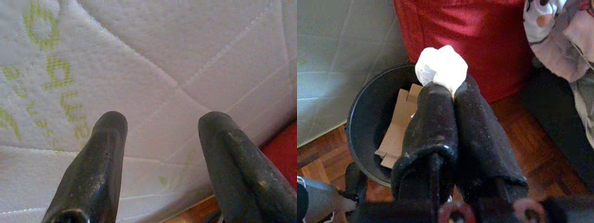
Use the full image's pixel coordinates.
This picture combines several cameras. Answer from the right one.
Query: Measure the straight-line distance from the parquet wood floor at (534, 144) to the crumpled white wad at (441, 68).
Result: 0.692m or so.
Query: How far off is the parquet wood floor at (534, 144) from whoever took this picture?
Result: I'd say 0.675m.
Query: Which of the crumpled white wad at (441, 68) or the surface at (356, 137) is the shorter distance from the camera?
Result: I'd say the crumpled white wad at (441, 68).
